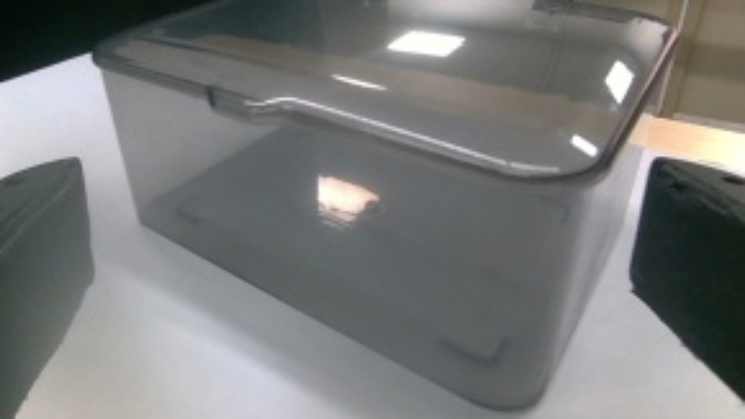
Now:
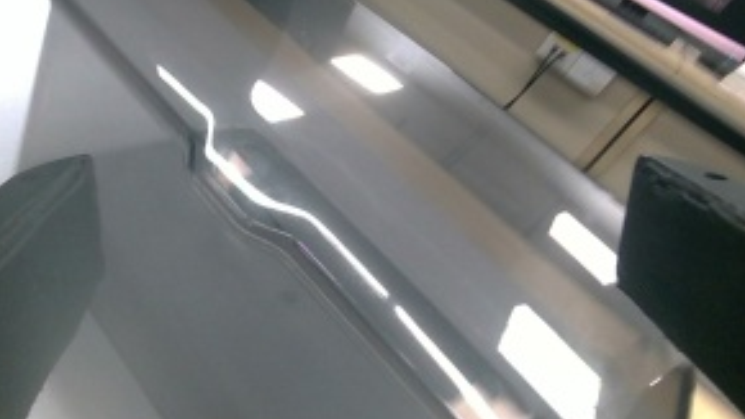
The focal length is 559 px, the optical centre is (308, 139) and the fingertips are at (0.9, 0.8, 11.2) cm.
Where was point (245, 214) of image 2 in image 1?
[249, 109]
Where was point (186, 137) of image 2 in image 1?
[206, 93]
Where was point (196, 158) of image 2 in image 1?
[214, 100]
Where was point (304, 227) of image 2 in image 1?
[291, 104]
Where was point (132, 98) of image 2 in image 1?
[171, 93]
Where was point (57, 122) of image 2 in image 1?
[153, 164]
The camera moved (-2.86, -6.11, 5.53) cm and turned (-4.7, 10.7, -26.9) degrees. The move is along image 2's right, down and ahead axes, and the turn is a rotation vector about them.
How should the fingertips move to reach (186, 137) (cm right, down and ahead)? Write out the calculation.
Match in image 1: (206, 93)
Lens distortion: small
Corrected for the turn = (206, 93) rotated by (4.7, -10.7, 26.9) degrees = (140, -25)
Parallax in y = -25 - 137 = -162 px
Pixels from centre = -25 - 139 = -164 px
Depth = (focal length * move down - pixels from centre * move ahead) / parallax = (559 * (-6.11) - (-164) * 5.53) / (-162) = (-3415.49 - (-906.92)) / (-162) = -2508.57 / (-162) = 15.5 cm
Right of the camera = (x - centre x) * depth / focal length = (186 - 308) * 15.5 / 559 = -3.4 cm
Down from the camera = (y - centre y) * depth / focal length = (137 - 139) * 15.5 / 559 = -0.1 cm
Offset = (right, down, depth) - fingertips = (-3.4, -0.1, 15.5) - (0.9, 0.8, 11.2) = (-4.3, -0.9, 4.3) cm
Between the fingers? no
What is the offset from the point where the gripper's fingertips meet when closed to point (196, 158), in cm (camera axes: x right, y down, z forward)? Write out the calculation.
Match in image 1: (214, 100)
Lens distortion: small
Corrected for the turn = (214, 100) rotated by (4.7, -10.7, 26.9) degrees = (145, -14)
Parallax in y = -14 - 158 = -172 px
Pixels from centre = -14 - 139 = -153 px
Depth = (focal length * move down - pixels from centre * move ahead) / parallax = (559 * (-6.11) - (-153) * 5.53) / (-172) = (-3415.49 - (-846.09)) / (-172) = -2569.4 / (-172) = 14.9 cm
Right of the camera = (x - centre x) * depth / focal length = (196 - 308) * 14.9 / 559 = -3.0 cm
Down from the camera = (y - centre y) * depth / focal length = (158 - 139) * 14.9 / 559 = 0.5 cm
Offset = (right, down, depth) - fingertips = (-3.0, 0.5, 14.9) - (0.9, 0.8, 11.2) = (-3.9, -0.3, 3.7) cm
Between the fingers? no
